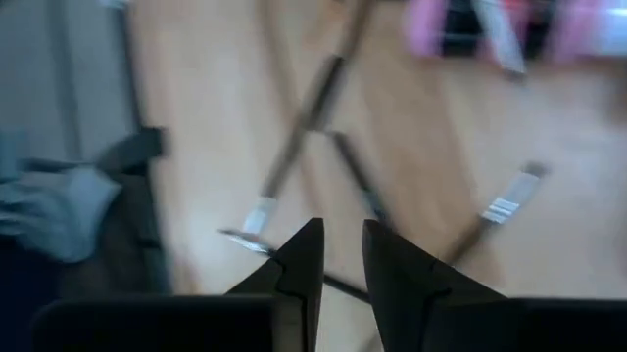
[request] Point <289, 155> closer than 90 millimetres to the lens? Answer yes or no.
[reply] no
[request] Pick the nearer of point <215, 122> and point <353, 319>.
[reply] point <353, 319>
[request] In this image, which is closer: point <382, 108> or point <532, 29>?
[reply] point <532, 29>
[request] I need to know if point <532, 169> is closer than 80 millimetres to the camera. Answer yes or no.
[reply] no
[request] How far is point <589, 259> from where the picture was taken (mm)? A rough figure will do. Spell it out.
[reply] one hundred fifty-one millimetres
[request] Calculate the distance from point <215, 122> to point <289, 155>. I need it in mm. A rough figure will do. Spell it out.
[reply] seventy-one millimetres
